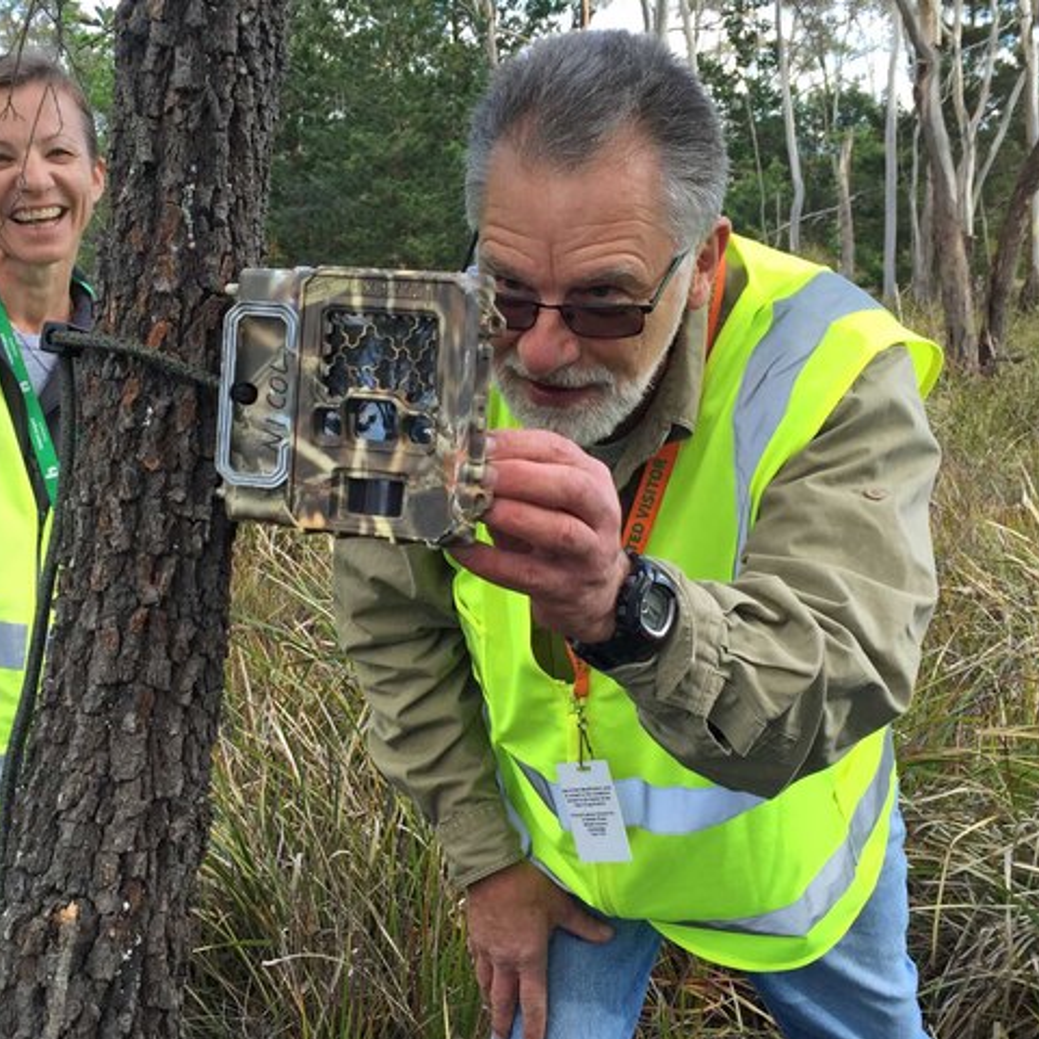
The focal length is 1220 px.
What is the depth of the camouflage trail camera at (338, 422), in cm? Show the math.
Edges: (217, 402), (488, 402)
True size ≈ 24.2 cm
Size in the image = 488 - 217 = 271 px
Distance from the camera = focal length × true size / size in the image = 1220 × 24.2 / 271 = 108.9 cm
